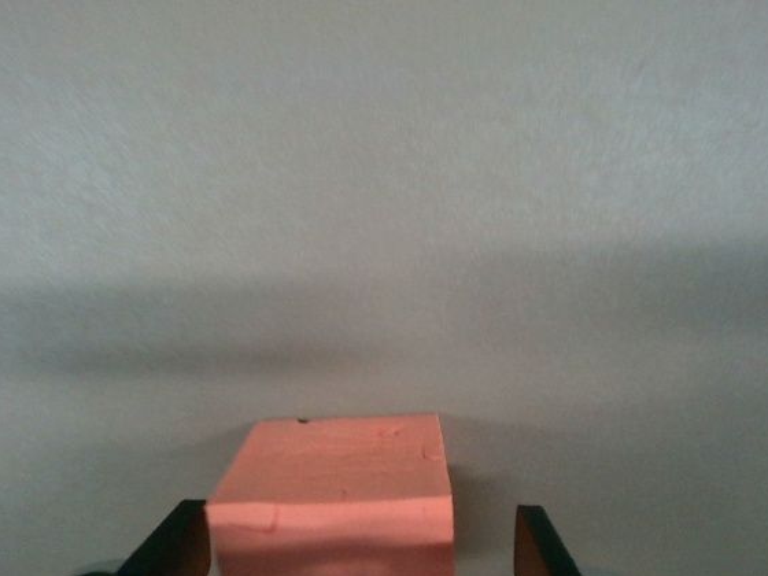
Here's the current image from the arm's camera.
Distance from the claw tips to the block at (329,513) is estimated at 4.2 cm.
